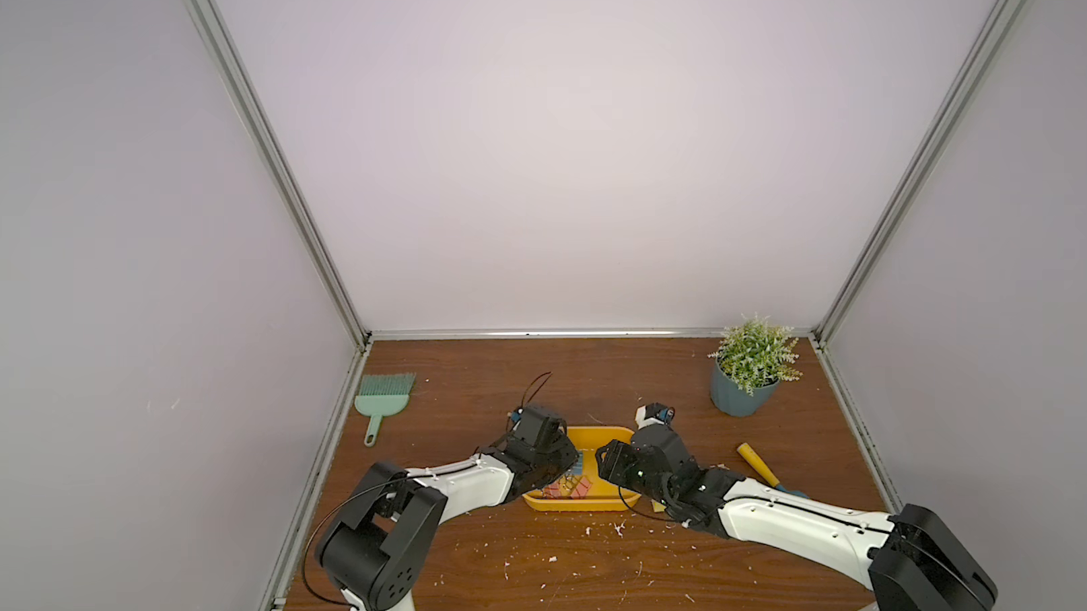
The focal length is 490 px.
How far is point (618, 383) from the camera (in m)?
1.141
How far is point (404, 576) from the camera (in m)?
0.494
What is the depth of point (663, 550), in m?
0.883
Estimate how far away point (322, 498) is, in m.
0.971
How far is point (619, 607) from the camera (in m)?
0.821
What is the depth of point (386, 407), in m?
1.104
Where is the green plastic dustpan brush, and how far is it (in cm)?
(380, 395), 112.2 cm
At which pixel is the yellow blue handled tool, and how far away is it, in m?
(745, 450), 0.999 m
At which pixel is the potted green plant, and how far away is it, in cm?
(752, 357), 95.7 cm
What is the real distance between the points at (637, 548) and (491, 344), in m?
0.629
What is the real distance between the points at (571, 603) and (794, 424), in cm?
61.7
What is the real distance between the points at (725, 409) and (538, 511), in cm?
45.9
